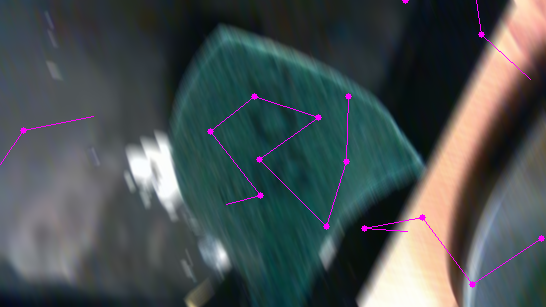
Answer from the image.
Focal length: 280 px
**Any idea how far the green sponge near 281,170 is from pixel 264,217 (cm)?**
1.2 cm.

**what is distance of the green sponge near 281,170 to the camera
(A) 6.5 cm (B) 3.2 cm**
(A) 6.5 cm

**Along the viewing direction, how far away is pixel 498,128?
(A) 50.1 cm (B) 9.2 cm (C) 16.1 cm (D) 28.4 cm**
(C) 16.1 cm

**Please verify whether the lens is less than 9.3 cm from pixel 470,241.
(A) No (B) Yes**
(A) No

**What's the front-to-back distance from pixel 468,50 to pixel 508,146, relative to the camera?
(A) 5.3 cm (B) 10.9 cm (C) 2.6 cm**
(A) 5.3 cm

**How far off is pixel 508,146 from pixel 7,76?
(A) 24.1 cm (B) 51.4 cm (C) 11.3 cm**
(A) 24.1 cm

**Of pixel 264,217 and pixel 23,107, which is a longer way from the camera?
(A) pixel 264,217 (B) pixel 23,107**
(B) pixel 23,107

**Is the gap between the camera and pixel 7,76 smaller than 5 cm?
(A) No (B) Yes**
(A) No

